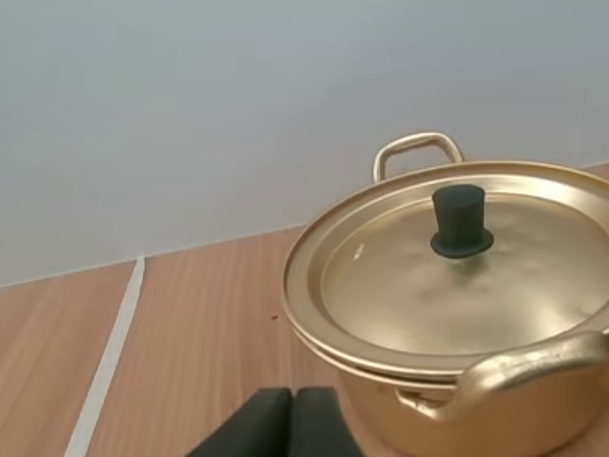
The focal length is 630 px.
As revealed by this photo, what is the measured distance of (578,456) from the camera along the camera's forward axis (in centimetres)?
25.5

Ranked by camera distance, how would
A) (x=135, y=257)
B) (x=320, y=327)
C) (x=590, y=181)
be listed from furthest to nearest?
1. (x=135, y=257)
2. (x=590, y=181)
3. (x=320, y=327)

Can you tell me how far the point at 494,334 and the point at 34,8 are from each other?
36.1 cm

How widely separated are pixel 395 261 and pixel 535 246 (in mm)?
62

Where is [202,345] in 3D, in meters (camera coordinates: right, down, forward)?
(-0.062, 0.072, 0.393)

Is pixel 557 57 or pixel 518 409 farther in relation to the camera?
pixel 557 57

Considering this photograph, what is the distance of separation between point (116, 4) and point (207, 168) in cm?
12.3

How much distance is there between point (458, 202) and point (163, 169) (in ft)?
0.91

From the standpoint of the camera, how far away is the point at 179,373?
0.37 m

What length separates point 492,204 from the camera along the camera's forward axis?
12.26 inches

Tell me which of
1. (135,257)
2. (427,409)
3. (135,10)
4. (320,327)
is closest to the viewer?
(427,409)

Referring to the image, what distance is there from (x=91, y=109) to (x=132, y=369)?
18.8 centimetres

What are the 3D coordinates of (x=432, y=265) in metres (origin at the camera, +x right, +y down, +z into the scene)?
(0.056, 0.016, 0.272)

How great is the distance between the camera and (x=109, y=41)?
441 millimetres

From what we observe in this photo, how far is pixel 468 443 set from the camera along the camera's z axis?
24.2 centimetres

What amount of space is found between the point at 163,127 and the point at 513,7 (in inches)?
10.19

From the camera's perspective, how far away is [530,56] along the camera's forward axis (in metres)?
0.45

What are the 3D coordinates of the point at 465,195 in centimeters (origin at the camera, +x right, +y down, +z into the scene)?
(6.9, -1.4, 26.8)

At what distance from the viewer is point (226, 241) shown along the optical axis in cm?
51.4

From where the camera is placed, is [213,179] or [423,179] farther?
[213,179]

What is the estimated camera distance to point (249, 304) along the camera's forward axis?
0.42 meters

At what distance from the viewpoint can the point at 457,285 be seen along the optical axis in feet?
0.84

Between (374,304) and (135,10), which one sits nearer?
(374,304)
